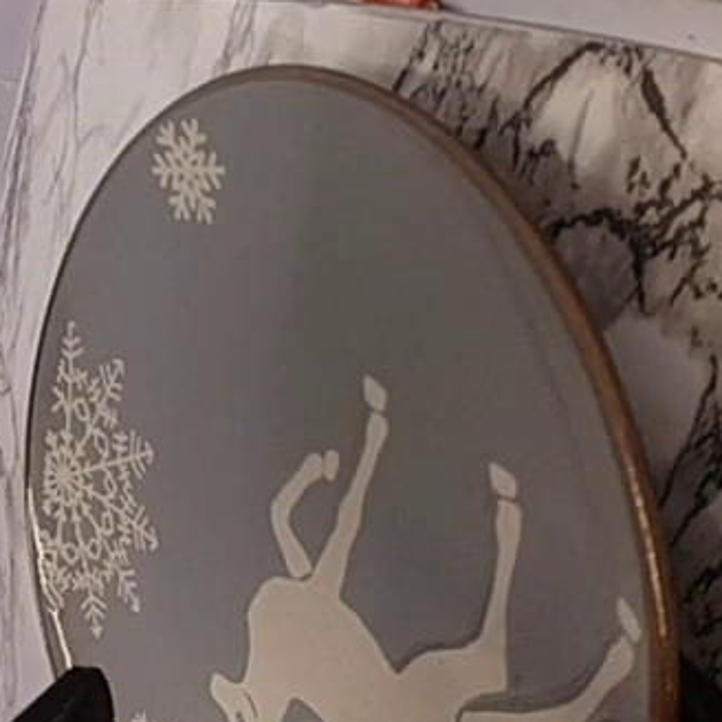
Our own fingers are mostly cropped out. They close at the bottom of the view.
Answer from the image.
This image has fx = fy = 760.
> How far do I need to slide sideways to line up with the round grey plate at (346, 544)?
left 0.1 inches
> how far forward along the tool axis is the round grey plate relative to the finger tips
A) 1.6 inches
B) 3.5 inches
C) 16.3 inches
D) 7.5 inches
A) 1.6 inches
